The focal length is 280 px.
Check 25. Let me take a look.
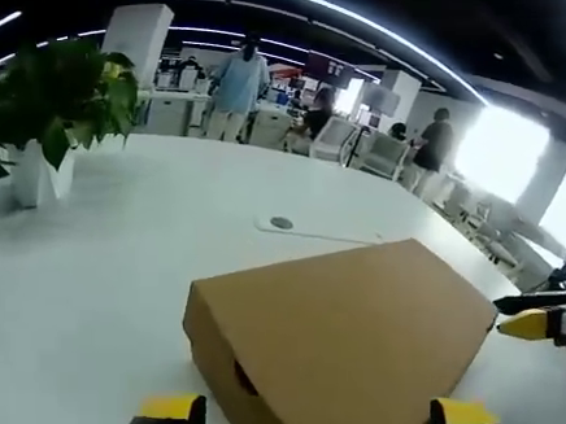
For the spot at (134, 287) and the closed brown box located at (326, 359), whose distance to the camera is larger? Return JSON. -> {"answer": "spot at (134, 287)"}
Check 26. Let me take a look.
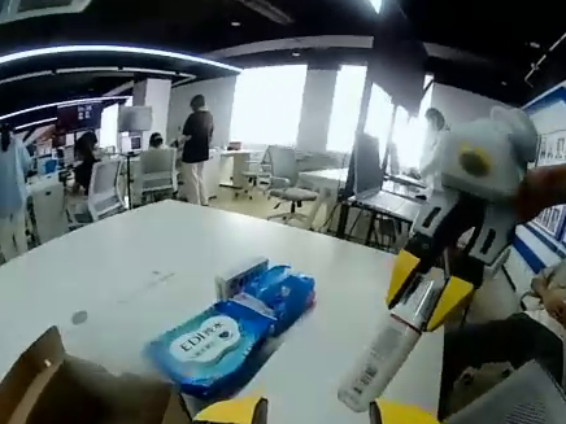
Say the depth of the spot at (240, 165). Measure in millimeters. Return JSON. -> {"answer_mm": 4492}
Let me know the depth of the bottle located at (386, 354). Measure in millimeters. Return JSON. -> {"answer_mm": 168}
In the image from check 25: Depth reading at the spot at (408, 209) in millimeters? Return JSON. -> {"answer_mm": 817}
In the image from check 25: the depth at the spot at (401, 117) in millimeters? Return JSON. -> {"answer_mm": 5106}
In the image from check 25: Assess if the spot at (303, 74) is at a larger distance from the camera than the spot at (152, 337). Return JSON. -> {"answer": true}
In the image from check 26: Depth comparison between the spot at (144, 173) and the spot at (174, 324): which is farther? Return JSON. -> {"answer": "spot at (144, 173)"}
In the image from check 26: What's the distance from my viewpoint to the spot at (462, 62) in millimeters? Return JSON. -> {"answer_mm": 3074}
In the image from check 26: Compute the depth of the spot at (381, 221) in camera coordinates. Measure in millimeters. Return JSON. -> {"answer_mm": 2201}
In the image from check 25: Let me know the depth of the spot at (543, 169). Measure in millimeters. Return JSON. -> {"answer_mm": 2810}
